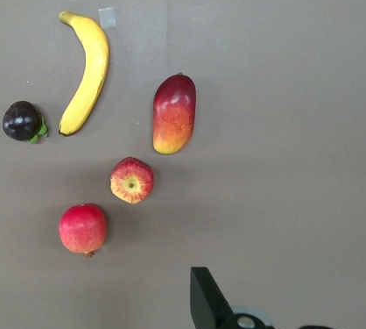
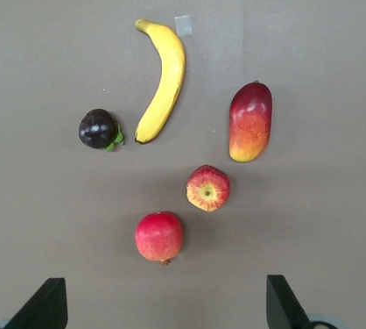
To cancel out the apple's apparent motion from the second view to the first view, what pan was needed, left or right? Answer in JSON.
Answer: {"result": "left"}
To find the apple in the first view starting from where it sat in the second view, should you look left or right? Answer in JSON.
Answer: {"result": "left"}
